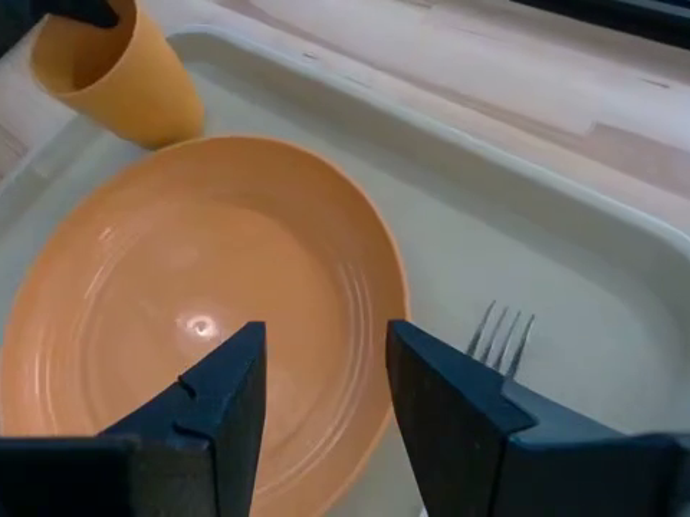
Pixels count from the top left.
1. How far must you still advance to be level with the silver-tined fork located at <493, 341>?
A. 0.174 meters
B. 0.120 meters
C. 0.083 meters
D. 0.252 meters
B
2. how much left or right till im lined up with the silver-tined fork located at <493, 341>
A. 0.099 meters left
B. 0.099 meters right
B
